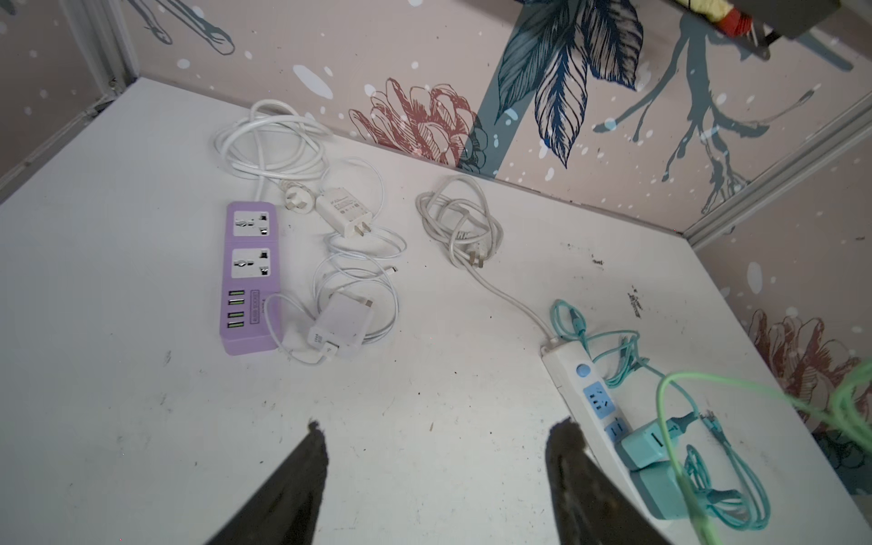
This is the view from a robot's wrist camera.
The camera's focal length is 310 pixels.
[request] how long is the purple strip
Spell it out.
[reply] One hundred sixty-one millimetres.
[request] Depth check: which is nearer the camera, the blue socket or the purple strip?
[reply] The purple strip.
